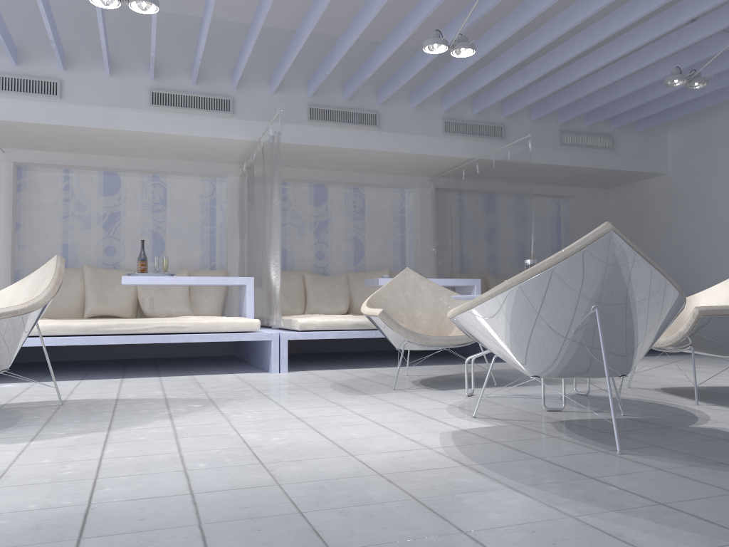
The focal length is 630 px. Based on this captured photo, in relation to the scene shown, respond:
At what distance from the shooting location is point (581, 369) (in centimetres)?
233

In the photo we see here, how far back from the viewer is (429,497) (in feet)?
5.20

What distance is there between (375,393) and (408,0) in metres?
3.52

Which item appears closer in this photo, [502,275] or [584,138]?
[502,275]

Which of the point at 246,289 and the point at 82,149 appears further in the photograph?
the point at 82,149

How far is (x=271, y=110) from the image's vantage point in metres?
5.80

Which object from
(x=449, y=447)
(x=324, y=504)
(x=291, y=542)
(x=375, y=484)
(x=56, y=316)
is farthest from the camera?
(x=56, y=316)

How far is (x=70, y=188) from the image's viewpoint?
6.29m

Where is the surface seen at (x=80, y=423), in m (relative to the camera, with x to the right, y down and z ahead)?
(-1.20, 0.63, 2.66)

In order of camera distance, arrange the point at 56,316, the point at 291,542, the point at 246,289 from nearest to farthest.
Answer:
the point at 291,542
the point at 246,289
the point at 56,316

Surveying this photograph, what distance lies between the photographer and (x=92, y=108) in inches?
208

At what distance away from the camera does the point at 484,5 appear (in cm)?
423

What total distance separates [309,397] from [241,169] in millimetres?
3521

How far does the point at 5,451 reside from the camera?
7.01 ft

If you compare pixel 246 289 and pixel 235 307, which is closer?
pixel 246 289

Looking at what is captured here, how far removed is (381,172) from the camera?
713 centimetres

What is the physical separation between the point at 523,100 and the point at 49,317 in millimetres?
4980

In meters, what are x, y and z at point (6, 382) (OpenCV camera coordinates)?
(-2.38, 0.73, 4.20)

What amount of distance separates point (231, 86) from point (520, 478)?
190 inches

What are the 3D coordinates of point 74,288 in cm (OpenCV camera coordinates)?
(-273, 14, 594)

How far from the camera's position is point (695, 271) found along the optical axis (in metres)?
6.95

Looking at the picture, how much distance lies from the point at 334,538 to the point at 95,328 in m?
3.46

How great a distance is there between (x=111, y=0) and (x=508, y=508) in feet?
11.6
